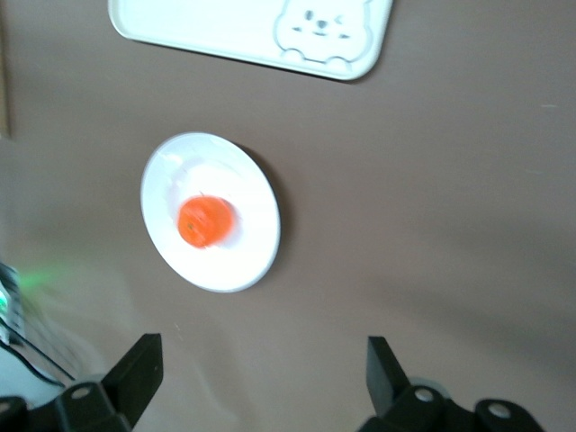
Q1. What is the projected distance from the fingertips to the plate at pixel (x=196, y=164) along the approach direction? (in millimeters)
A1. Roughly 339 millimeters.

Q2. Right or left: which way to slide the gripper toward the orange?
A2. Left.

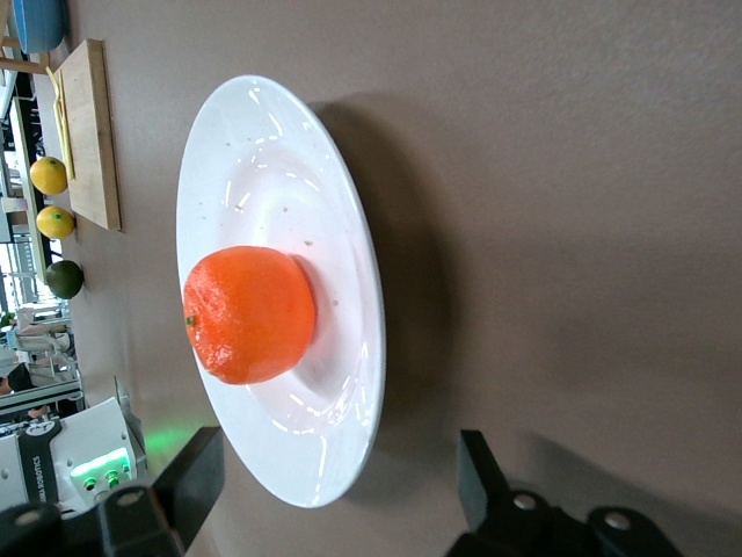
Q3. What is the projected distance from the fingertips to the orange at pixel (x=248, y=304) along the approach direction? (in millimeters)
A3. Roughly 59 millimeters.

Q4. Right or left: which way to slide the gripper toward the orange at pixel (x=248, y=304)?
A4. Left.

